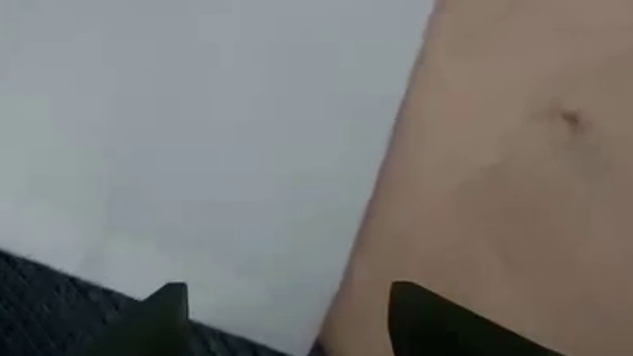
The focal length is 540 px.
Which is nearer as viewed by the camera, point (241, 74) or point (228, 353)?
point (228, 353)

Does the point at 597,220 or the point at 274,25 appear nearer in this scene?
the point at 597,220

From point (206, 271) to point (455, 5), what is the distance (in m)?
0.095

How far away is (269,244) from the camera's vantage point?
0.135 metres

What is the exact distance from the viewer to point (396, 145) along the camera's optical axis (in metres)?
0.140

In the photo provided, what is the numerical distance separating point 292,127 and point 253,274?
4.0 cm

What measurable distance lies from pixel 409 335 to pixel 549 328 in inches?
1.80

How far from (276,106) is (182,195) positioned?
0.115 feet

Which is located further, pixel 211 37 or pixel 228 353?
pixel 211 37

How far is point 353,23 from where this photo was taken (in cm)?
15.0

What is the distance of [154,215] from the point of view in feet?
0.457

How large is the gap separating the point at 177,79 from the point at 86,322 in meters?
0.072

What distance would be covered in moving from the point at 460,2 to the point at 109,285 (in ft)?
0.390

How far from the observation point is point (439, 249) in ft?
0.435

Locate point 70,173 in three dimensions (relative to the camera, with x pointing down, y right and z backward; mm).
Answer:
(-1, -71, -145)

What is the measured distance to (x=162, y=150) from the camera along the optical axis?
0.145 meters

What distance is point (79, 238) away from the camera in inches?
5.44

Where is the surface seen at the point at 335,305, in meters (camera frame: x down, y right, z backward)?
(0.031, 0.004, -0.132)

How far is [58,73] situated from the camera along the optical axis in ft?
0.513

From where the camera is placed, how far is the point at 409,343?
0.097m

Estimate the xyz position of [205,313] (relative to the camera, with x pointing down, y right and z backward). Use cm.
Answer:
(3.5, -2.8, -13.1)
